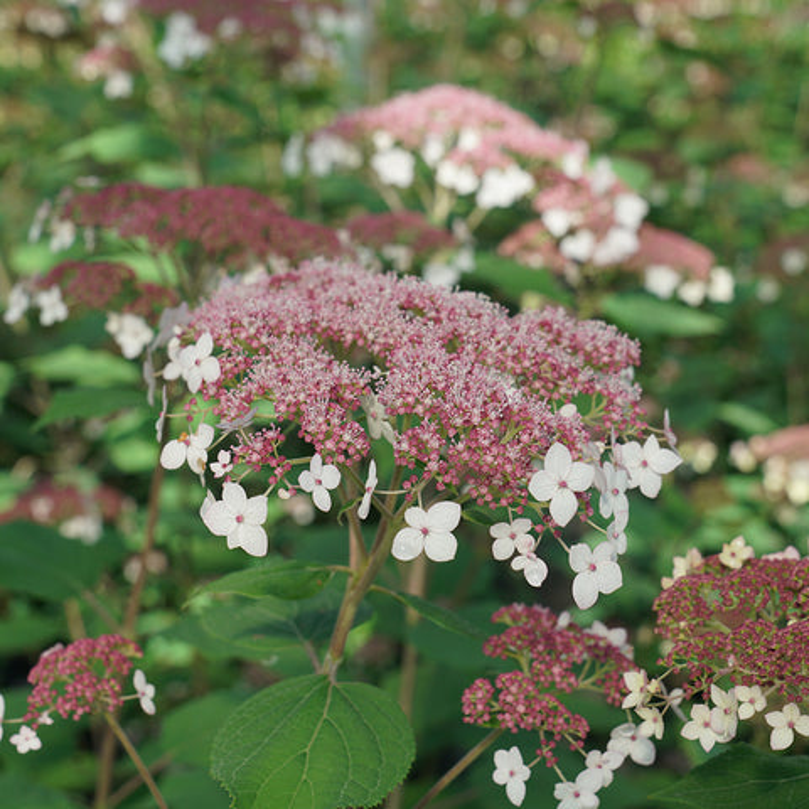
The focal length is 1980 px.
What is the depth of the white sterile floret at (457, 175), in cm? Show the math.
Edges: (437, 167), (478, 186)
Actual size: about 2.3 cm
Size in the image = sqrt((478 - 437)^2 + (186 - 167)^2) = 45 px
Depth = focal length * actual size / size in the image = 1980 * 2.3 / 45 = 101.2 cm
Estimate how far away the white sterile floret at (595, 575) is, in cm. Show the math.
Edges: (584, 543), (584, 610)
Actual size: about 2.0 cm
Size in the image = 610 - 543 = 67 px
Depth = focal length * actual size / size in the image = 1980 * 2.0 / 67 = 59.1 cm
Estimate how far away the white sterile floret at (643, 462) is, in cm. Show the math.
Edges: (614, 448), (662, 483)
Actual size: about 1.9 cm
Size in the image = sqrt((662 - 614)^2 + (483 - 448)^2) = 59 px
Depth = focal length * actual size / size in the image = 1980 * 1.9 / 59 = 63.8 cm
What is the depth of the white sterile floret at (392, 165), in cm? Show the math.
Edges: (371, 165), (414, 165)
Actual size: about 2.3 cm
Size in the image = 414 - 371 = 43 px
Depth = focal length * actual size / size in the image = 1980 * 2.3 / 43 = 105.9 cm
